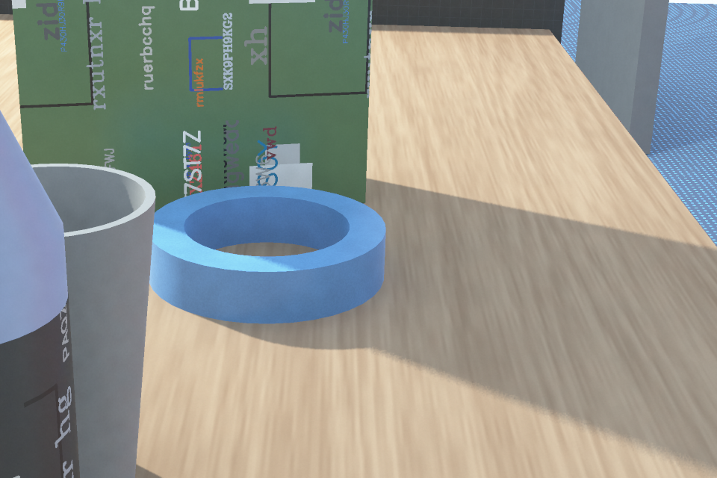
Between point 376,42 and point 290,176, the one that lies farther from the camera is point 376,42.
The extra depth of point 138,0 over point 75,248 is 24.7 centimetres.
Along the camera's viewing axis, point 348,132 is 63.5 centimetres out.
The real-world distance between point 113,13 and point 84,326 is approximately 27.2 centimetres.
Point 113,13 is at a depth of 58.0 centimetres.
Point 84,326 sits 34.6 centimetres from the camera.
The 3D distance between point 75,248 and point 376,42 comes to 72.1 centimetres.
